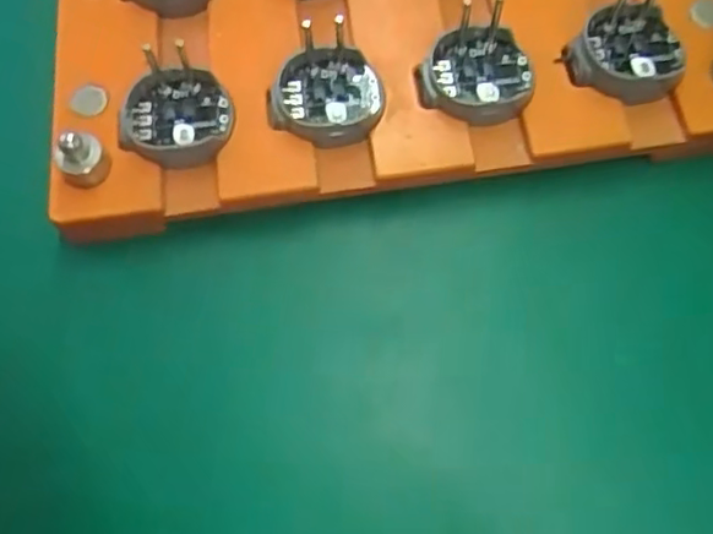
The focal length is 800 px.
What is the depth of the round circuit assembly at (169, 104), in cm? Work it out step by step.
Opposite edges: (180, 42), (179, 168)
True size ~ 3.3 cm
Size in pixels = sqrt((180 - 179)**2 + (168 - 42)**2) = 126 px
Distance from the camera = focal length * true size / size in pixels = 800 * 3.3 / 126 = 21.0 cm
